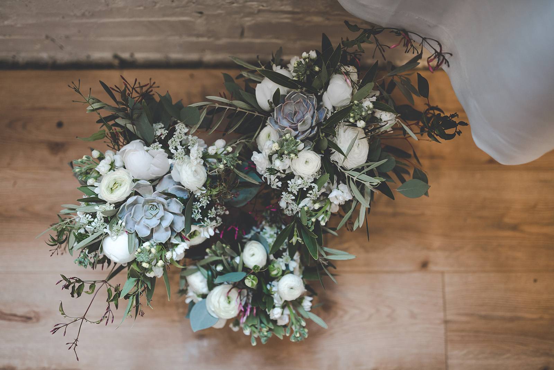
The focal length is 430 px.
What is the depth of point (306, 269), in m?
0.83
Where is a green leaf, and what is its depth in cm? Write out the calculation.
Location: (278, 78)
Edge pixels: (257, 69), (297, 87)
Span in the image = √((297 − 257)² + (87 − 69)²) = 44 px
Actual span ≈ 6.8 cm
Distance from the camera = focal length × actual span ÷ span in the image = 430 × 6.8 ÷ 44 = 66.5 cm
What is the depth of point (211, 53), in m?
0.91
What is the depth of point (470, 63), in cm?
61.6
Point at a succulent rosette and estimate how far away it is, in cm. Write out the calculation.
Location: (297, 115)
Edge pixels: (269, 123), (325, 108)
Span in the image = √((325 − 269)² + (123 − 108)²) = 58 px
Actual span ≈ 9.2 cm
Distance from the camera = focal length × actual span ÷ span in the image = 430 × 9.2 ÷ 58 = 68.2 cm
